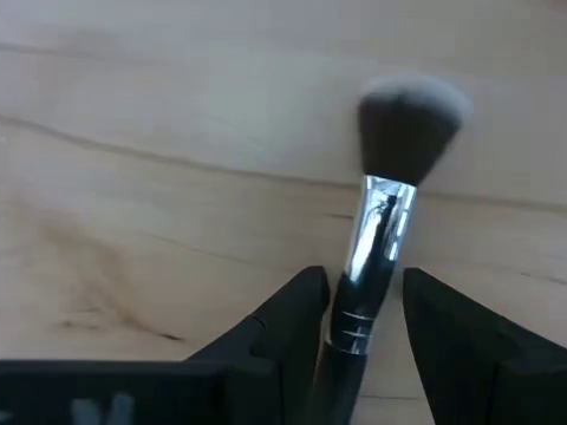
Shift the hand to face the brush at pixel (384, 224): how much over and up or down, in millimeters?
right: 4; up: 21
